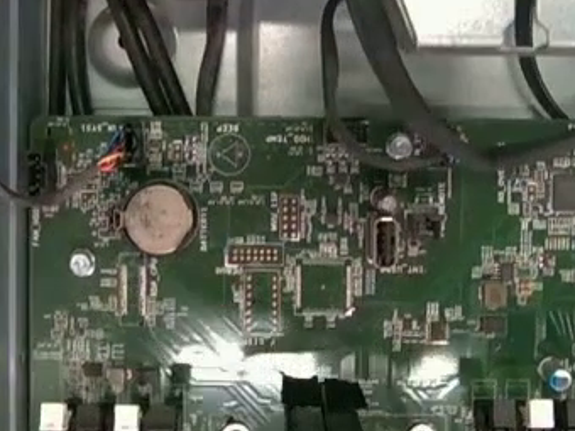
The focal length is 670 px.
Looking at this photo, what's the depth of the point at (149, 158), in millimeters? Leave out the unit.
202
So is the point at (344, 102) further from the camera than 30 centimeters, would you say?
no
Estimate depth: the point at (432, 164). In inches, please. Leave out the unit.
8.0
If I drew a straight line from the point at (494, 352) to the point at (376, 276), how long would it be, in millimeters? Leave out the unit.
43
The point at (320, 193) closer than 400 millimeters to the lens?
yes
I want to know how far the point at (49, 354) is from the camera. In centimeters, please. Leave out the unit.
20.8
